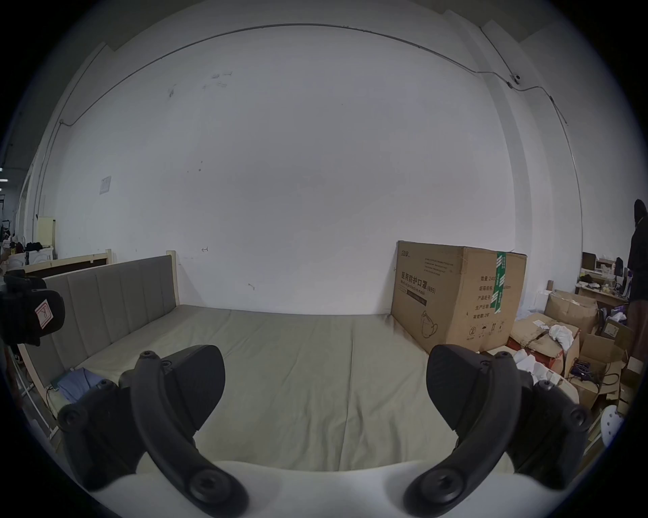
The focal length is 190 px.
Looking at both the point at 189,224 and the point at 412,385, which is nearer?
the point at 412,385

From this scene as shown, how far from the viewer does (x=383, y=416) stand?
403mm

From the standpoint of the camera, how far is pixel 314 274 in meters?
1.18

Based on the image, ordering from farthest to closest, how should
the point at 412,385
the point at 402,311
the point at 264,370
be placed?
the point at 402,311 → the point at 264,370 → the point at 412,385

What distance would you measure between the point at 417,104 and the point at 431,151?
443 mm

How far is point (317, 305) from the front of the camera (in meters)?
1.20

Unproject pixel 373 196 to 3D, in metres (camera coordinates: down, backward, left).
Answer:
(-0.397, -1.150, -0.314)

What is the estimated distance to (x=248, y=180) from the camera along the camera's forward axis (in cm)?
108.5

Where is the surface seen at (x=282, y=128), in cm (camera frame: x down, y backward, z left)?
(-86.5, -106.1, 27.5)

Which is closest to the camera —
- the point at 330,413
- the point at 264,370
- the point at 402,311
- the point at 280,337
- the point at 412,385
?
the point at 330,413

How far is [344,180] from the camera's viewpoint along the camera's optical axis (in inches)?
44.42

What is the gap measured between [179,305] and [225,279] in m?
0.44

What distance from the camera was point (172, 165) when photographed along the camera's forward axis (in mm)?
1015

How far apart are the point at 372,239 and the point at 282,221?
56.5cm

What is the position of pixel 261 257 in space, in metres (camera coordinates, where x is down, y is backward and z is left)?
(-0.011, -1.142, 0.383)

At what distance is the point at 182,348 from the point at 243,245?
0.70m

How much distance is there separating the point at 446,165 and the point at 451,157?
4.31 inches

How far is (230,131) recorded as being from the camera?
3.384ft

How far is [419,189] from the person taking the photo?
45.46 inches

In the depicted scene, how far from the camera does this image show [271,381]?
544 millimetres

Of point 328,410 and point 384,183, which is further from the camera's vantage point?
point 384,183

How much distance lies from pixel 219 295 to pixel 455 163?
77.34 inches

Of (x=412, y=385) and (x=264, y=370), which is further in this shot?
(x=264, y=370)
